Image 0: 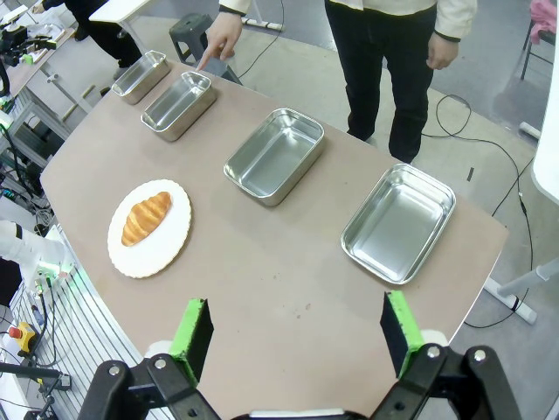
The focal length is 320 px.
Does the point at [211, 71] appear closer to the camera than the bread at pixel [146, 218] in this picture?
no

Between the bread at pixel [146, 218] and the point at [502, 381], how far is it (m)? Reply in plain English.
Straight line: 0.649 meters.

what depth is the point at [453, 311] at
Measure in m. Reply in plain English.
I'd estimate 0.431 meters.

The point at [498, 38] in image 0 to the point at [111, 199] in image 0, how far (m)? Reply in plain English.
I get 2.628 meters.

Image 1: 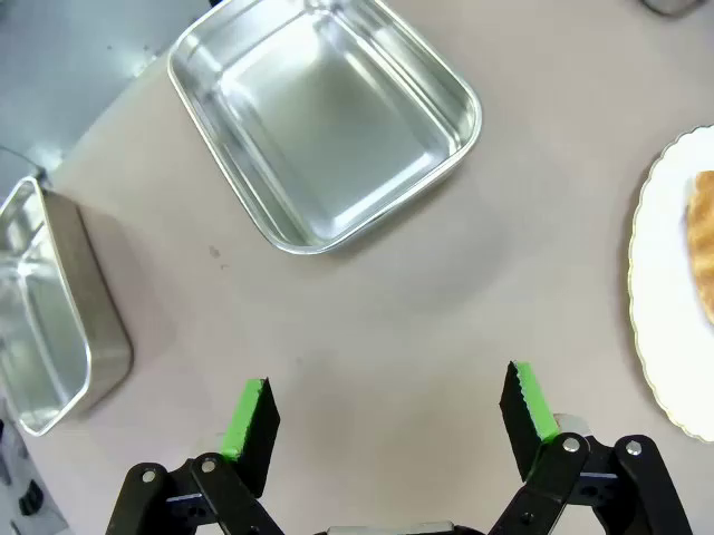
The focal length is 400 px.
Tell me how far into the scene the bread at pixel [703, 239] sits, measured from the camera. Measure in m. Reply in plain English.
The bread at pixel [703, 239] sits about 0.183 meters away.

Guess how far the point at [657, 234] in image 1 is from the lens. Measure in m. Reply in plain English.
I'd say 0.198 meters.

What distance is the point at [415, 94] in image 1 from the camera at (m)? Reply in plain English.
About 0.239 meters.

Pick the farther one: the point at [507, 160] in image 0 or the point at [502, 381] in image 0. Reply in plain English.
It's the point at [507, 160] in image 0.

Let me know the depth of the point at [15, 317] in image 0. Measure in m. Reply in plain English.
Roughly 0.838 meters from the viewpoint.

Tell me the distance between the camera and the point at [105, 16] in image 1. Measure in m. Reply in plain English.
It's 1.140 meters away.

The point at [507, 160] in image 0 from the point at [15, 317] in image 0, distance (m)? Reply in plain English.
About 2.363 meters, straight-line.

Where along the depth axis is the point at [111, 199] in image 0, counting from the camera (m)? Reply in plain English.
Close to 0.718 meters.

